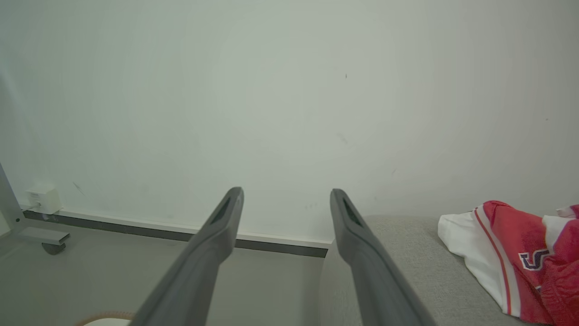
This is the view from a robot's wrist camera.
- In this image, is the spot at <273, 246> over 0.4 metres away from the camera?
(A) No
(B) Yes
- (B)
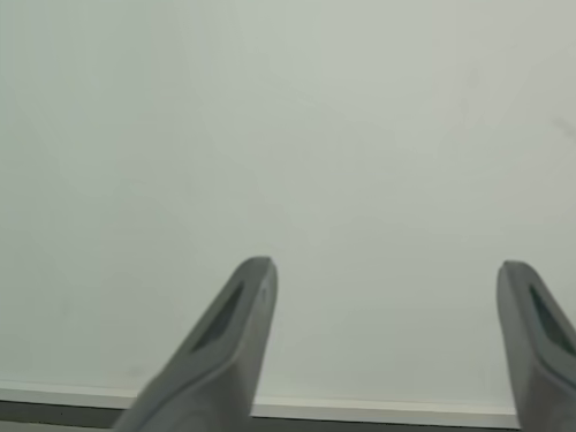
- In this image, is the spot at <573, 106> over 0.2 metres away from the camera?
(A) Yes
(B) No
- (A)
